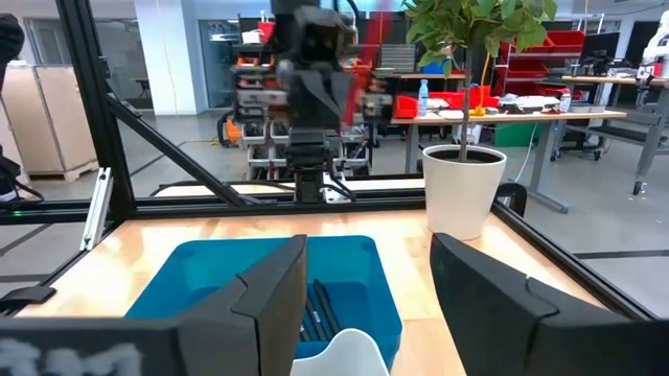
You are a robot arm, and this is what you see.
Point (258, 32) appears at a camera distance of 2295 millimeters.
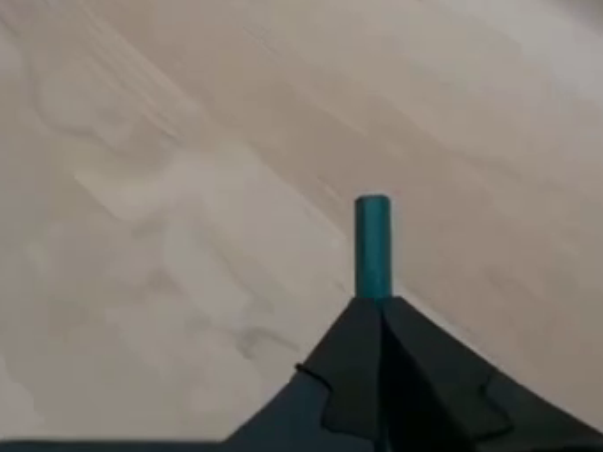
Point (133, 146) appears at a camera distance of 190 millimeters.
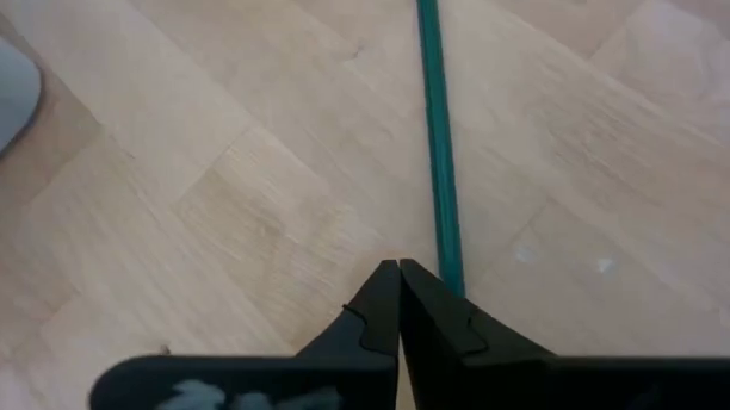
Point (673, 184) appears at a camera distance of 118 millimeters.
